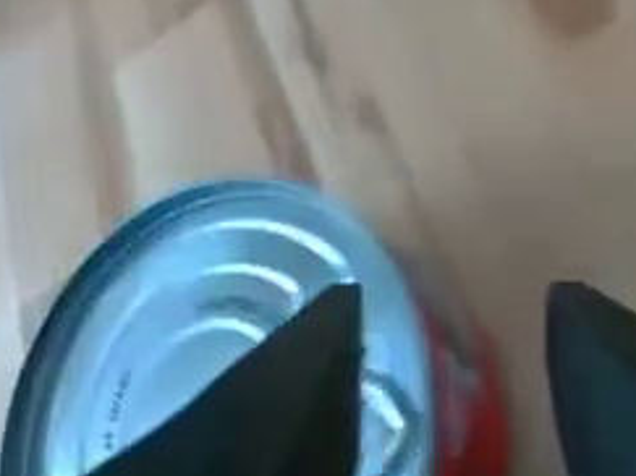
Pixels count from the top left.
**Question:** Estimate depth: the spot at [202, 124]. Reply in plain English.
**Answer:** The camera sees the spot at [202, 124] at a depth of 0.206 m.

**Question:** Depth reading at the spot at [158, 466]? Reply in plain English.
**Answer:** The spot at [158, 466] sits 0.063 m from the camera.

**Question:** From the camera, how far is the spot at [194, 445]? Reply in plain English.
**Answer:** Along the camera's viewing axis, the spot at [194, 445] is 0.066 m out.

**Question:** Find the depth of the spot at [51, 61]. Reply in plain English.
**Answer:** The scene depth at the spot at [51, 61] is 0.247 m.

